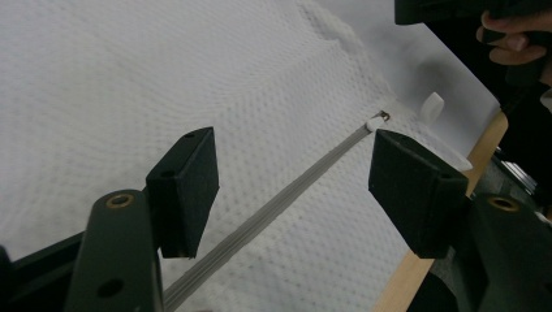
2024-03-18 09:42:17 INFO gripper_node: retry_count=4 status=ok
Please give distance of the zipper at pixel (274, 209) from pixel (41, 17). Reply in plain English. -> It's about 0.191 m.
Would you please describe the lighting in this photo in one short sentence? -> The lighting is rather dim and muted.
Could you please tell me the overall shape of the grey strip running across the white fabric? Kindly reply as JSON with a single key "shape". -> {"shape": "long, narrow and straight"}
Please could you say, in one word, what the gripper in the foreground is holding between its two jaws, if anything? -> Nothing
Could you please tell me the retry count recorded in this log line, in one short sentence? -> The recorded retry count is 4.
